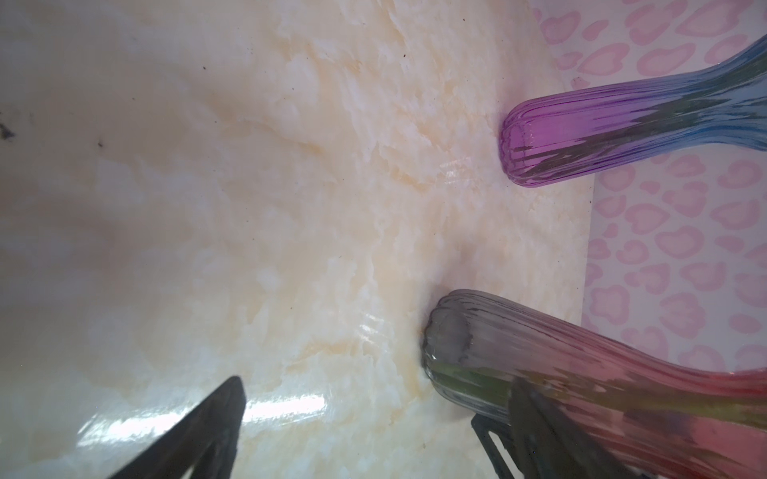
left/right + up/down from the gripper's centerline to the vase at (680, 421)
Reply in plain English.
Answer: It needs 18.4 cm right and 7.4 cm down.
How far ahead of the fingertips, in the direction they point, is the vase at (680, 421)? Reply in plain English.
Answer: Estimated 3.4 cm.
